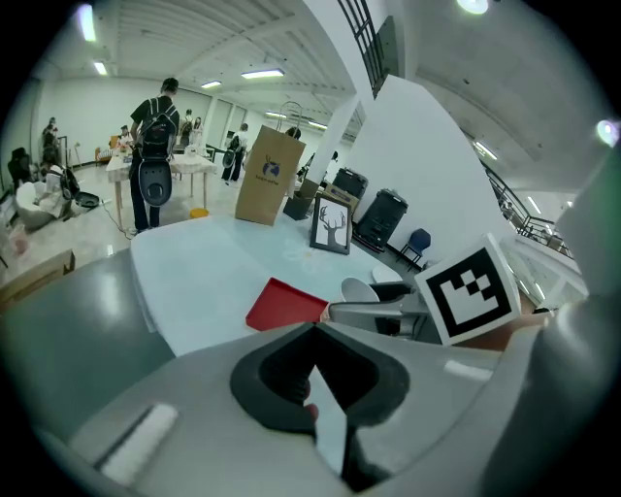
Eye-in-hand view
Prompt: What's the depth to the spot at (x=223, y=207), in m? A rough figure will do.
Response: ~2.13 m

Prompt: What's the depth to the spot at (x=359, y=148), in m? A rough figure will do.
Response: ~2.57 m

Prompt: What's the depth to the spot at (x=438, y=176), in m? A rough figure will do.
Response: ~2.11 m

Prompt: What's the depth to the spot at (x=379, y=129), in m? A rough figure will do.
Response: ~2.28 m

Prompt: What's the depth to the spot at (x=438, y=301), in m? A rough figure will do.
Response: ~0.09 m

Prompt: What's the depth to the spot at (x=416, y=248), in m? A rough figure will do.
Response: ~2.55 m

